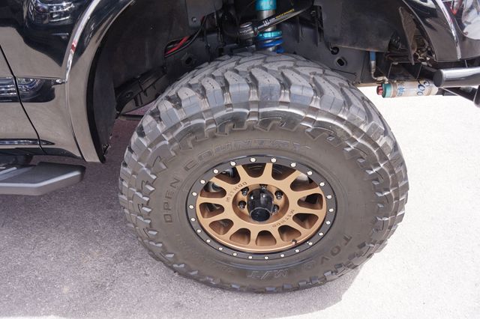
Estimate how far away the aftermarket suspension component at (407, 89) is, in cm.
131.0
